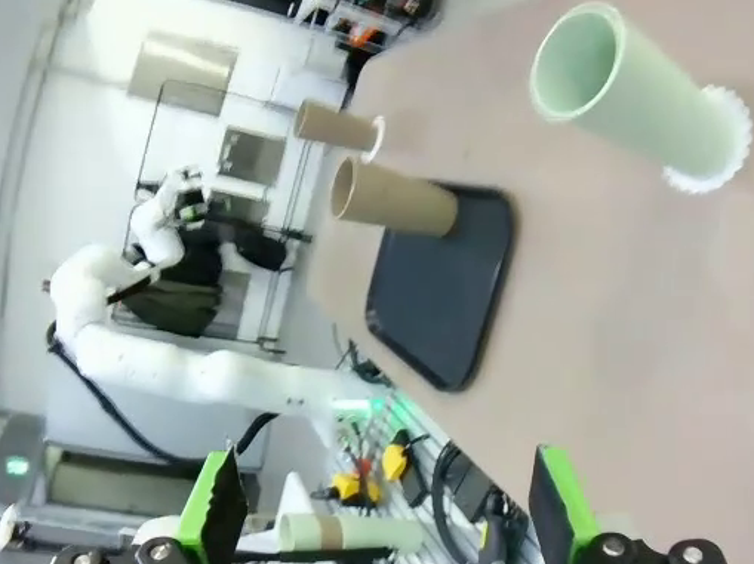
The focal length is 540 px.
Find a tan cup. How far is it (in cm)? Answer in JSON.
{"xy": [372, 193], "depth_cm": 64.9}
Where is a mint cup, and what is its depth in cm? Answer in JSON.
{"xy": [582, 74], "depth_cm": 35.3}
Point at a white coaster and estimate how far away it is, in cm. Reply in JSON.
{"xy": [688, 184], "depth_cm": 38.6}
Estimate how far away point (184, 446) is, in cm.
436.0
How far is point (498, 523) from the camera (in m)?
0.685
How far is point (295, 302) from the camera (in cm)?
450.0
